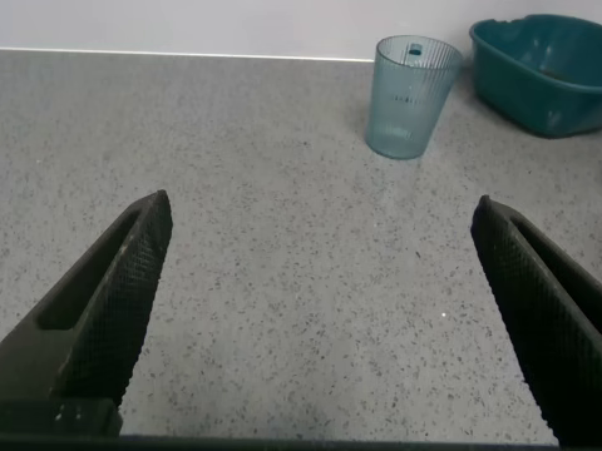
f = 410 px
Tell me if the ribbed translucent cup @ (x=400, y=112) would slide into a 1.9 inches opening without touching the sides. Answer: No
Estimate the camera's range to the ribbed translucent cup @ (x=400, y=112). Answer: The z-distance from the camera to the ribbed translucent cup @ (x=400, y=112) is 40.7 centimeters.
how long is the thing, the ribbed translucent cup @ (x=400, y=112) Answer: The overall length of the ribbed translucent cup @ (x=400, y=112) works out to 13.0 centimeters.
